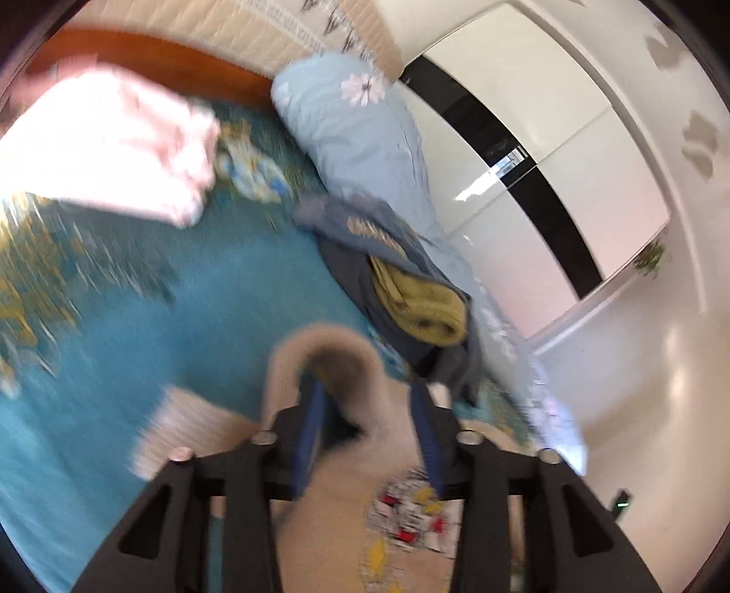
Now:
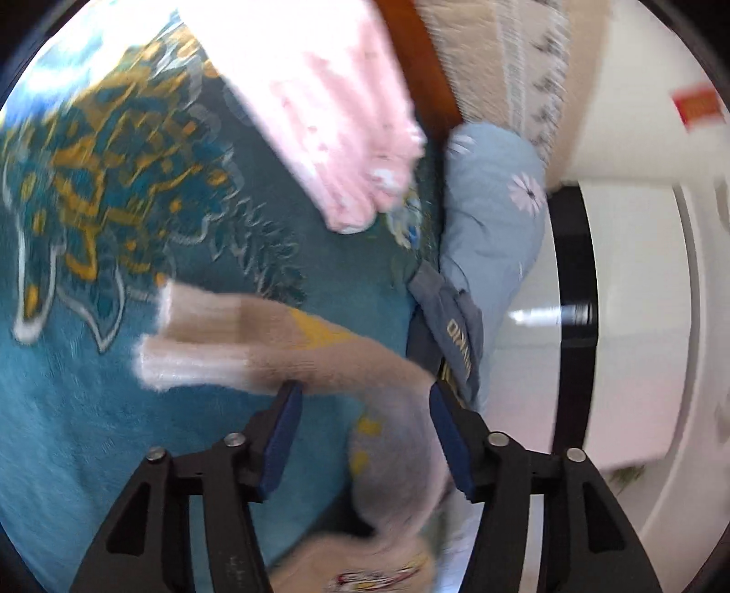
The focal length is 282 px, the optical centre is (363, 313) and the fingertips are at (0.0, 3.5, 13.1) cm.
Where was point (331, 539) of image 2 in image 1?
[327, 454]
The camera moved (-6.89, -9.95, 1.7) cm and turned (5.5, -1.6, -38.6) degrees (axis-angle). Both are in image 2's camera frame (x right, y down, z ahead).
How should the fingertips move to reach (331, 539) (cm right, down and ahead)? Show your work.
Match in image 1: (327, 454)
Lens distortion: too large to triangulate
Estimated depth ≈ 19.2 cm
Right of the camera ≈ -2.9 cm
Down from the camera ≈ 20.4 cm
Offset = (right, down, depth) - fingertips = (-2.9, 20.4, 19.2) - (0.0, 3.5, 13.1) = (-2.9, 16.9, 6.1) cm
If I closed now, would that point be between the fingertips? no
